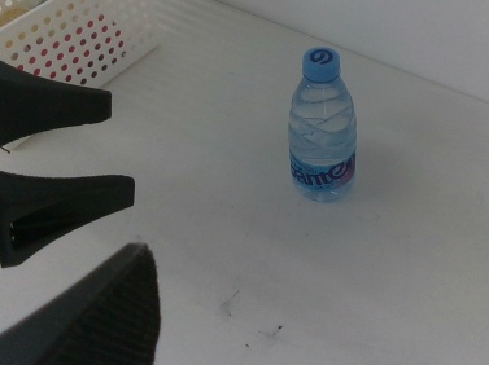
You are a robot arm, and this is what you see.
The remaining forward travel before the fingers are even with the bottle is 38.1 centimeters.
